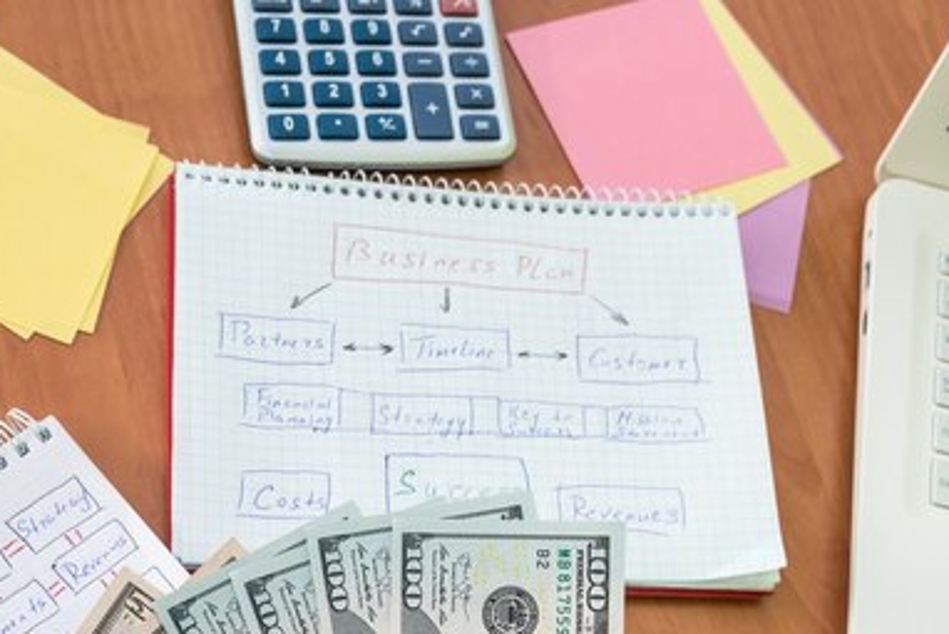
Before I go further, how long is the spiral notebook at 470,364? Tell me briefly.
Estimated 20.7 cm.
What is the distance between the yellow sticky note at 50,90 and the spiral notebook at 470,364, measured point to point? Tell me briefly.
I get 18.3 cm.
